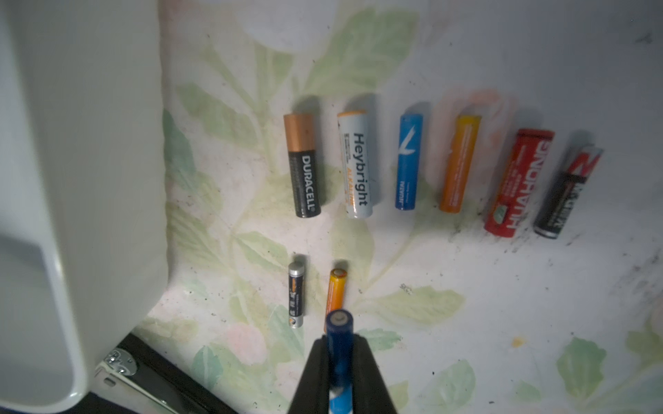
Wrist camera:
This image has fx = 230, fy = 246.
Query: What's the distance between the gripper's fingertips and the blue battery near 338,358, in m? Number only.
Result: 0.011
